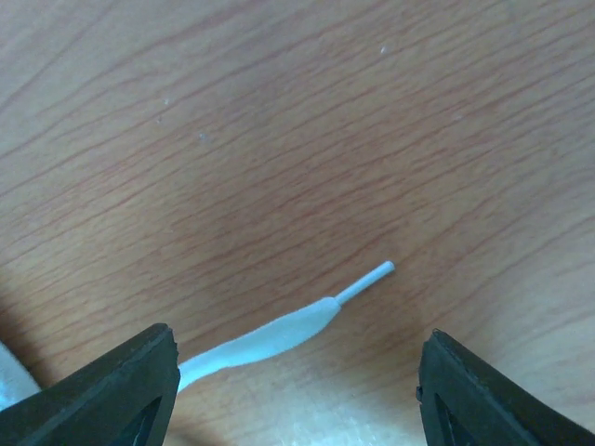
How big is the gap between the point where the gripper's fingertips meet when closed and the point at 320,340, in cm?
1.3

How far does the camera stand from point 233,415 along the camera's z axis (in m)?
0.113

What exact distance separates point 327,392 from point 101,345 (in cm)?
7.8

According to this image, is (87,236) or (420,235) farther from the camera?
(87,236)

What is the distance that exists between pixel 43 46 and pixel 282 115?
9.1 cm

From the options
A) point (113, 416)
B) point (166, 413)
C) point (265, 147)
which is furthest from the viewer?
point (265, 147)

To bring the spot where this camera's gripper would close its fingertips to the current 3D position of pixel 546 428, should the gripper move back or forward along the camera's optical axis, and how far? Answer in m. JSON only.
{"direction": "back", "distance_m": 0.043}

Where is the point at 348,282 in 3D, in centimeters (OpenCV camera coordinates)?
(1.4, 1.7, 10.5)

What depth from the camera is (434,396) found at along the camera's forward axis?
8.7cm

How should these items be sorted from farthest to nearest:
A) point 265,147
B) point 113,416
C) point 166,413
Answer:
1. point 265,147
2. point 166,413
3. point 113,416

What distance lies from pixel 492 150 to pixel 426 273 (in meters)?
0.037

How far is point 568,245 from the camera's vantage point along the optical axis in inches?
3.64

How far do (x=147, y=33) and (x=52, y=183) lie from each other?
0.199 feet

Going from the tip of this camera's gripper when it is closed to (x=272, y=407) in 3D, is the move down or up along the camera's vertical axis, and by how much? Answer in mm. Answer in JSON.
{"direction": "down", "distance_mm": 23}

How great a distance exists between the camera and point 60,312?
126 millimetres

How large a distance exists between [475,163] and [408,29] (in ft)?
0.135

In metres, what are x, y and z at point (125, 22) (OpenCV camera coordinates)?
(-0.056, -0.065, 0.118)

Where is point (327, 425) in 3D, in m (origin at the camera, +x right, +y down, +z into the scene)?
(0.009, 0.060, 0.107)

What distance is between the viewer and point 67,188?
12.4cm

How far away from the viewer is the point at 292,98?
107 mm

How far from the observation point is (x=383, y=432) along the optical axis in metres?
0.103

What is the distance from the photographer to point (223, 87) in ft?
0.366

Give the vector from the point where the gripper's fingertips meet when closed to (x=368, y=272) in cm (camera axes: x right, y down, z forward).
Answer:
(1.9, -2.0, 0.8)

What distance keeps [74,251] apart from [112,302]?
0.023 meters

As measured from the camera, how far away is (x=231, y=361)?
0.370 feet

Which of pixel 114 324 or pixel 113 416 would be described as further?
pixel 114 324

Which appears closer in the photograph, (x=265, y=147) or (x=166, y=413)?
(x=166, y=413)
